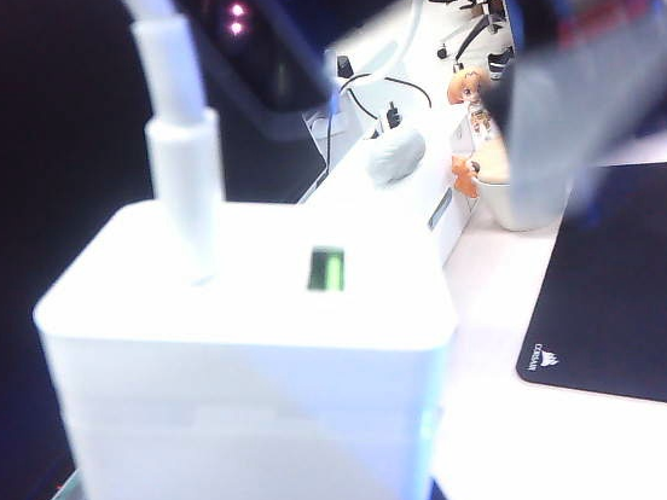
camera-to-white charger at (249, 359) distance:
2.2 in
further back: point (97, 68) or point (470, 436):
point (470, 436)
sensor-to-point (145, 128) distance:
14.2 in
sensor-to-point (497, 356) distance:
19.7 in
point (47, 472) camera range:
12.4 in
